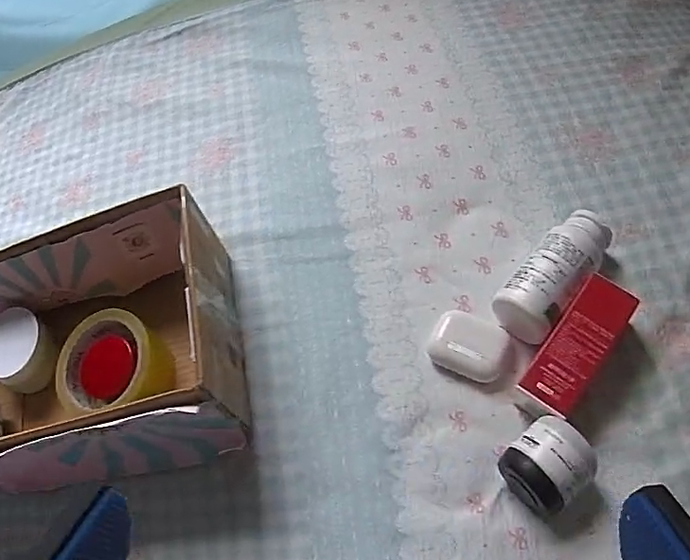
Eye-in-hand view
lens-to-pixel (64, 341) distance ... 48.0 cm
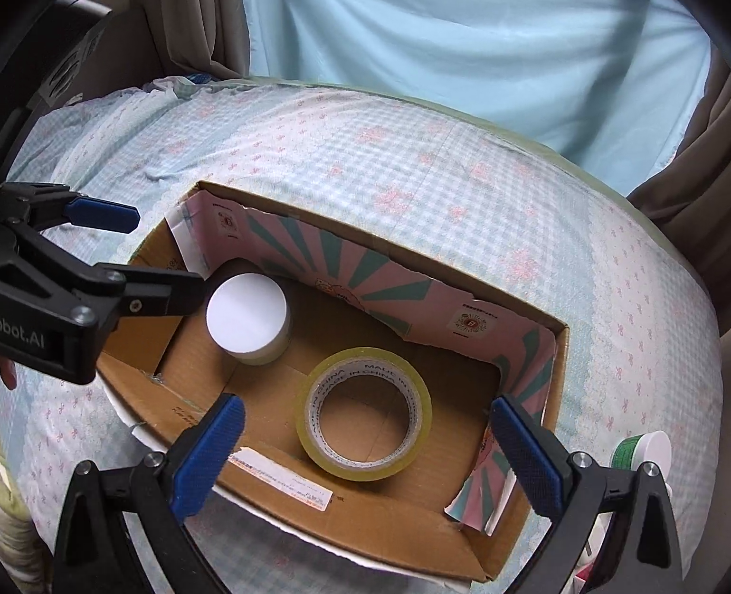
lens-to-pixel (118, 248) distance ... 29.5 cm
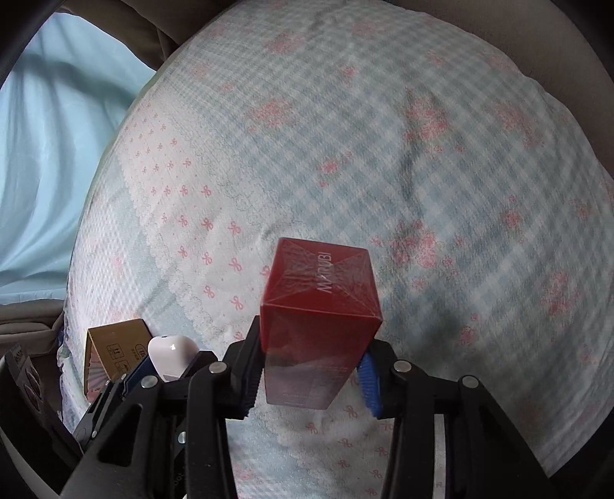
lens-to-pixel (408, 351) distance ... 16.4 cm
